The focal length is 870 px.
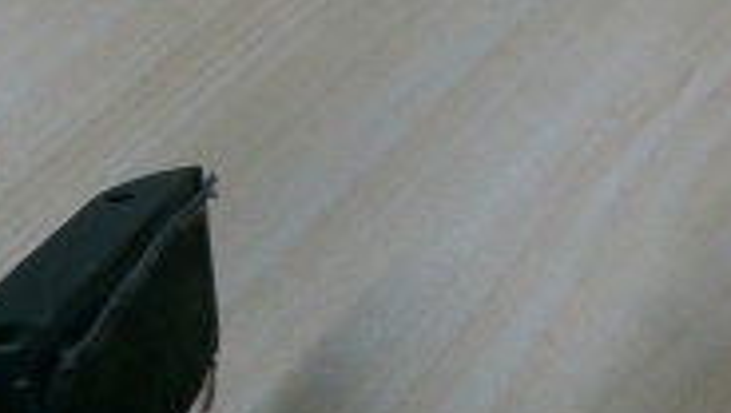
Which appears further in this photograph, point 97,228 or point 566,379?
point 566,379

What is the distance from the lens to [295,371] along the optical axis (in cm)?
12.2

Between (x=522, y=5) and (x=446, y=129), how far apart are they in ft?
0.092

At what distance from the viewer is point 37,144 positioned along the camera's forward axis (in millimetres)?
147

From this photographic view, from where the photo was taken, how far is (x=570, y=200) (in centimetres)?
12.7

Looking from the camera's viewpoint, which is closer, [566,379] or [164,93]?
[566,379]

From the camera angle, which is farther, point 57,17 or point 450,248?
point 57,17

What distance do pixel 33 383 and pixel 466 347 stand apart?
0.215ft

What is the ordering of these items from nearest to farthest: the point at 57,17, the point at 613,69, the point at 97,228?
the point at 97,228 → the point at 613,69 → the point at 57,17

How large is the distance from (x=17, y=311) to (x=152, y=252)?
0.015 meters

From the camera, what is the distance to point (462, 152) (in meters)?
0.134

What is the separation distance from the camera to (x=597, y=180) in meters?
0.128

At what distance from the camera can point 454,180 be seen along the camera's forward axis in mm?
132

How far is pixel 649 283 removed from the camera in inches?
4.69

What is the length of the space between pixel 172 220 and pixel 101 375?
0.064ft

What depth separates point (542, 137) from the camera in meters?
0.133

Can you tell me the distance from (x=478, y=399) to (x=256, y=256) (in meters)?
0.039

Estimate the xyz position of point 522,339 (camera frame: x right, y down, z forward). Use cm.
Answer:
(2.2, 1.8, 11.9)

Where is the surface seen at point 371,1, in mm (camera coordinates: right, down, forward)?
(1, -36, 150)

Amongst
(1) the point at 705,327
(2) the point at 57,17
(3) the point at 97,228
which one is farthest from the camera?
(2) the point at 57,17

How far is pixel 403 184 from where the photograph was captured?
13.3cm

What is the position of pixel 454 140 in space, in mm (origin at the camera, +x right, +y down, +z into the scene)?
(14, -10, 135)
